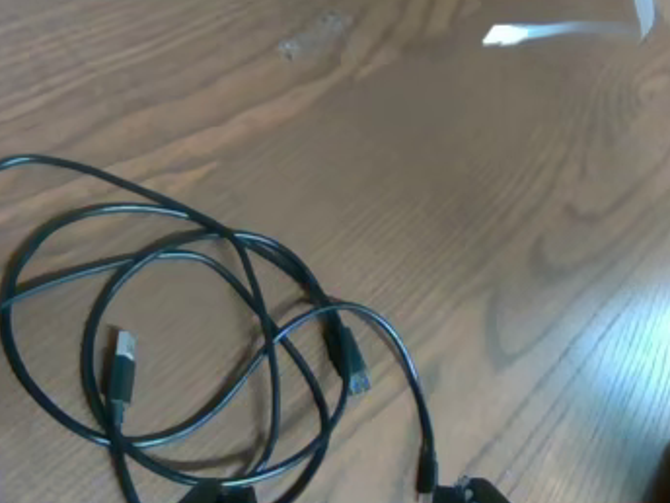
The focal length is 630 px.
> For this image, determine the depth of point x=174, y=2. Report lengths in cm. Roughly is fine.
42 centimeters
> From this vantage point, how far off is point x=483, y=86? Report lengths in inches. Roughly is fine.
21 inches
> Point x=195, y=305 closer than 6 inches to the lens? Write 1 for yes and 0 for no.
0
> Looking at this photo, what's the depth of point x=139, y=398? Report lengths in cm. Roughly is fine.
31 centimeters
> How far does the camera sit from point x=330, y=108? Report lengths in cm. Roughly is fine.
45 centimeters
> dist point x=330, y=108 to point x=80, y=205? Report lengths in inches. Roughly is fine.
7 inches
